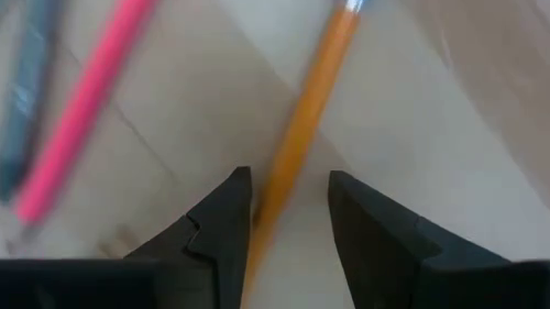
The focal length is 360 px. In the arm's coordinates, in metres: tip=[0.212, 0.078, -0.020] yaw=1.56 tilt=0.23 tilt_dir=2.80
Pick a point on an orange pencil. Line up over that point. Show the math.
Orange pencil: pixel (312, 105)
Going straight down, the gripper lands at: (291, 185)
Offset right in the image ≈ 0.005 m
Offset up in the image ≈ 0.024 m
Image right, in the arm's axes = (cos(yaw), sin(yaw)) = (cos(1.56), sin(1.56)) = (0.011, 1.000)
Image up, in the arm's axes = (-sin(yaw), cos(yaw)) = (-1.000, 0.011)
Move = offset right × image right + offset up × image up = 0.005 × (0.011, 1.000) + 0.024 × (-1.000, 0.011) = (-0.024, 0.005) m
Goal = tip + move = (0.212, 0.078) + (-0.024, 0.005) = (0.188, 0.083) m
Distance to move = √((-0.024)² + 0.005²) = 0.025 m
Lined up before moving (within 0.02 m)? 0.025 ≥ 0.02, so no
